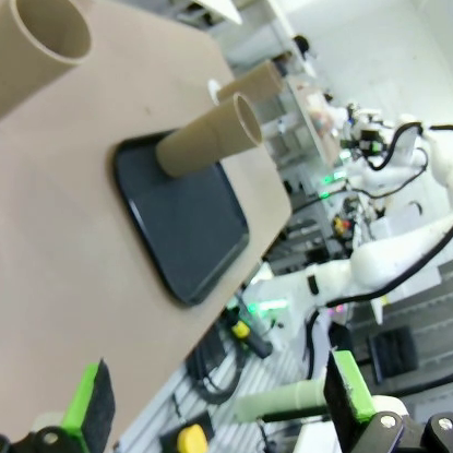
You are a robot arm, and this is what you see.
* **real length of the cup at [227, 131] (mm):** 171
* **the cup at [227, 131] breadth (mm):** 71
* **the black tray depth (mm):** 658
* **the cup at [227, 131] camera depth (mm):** 553
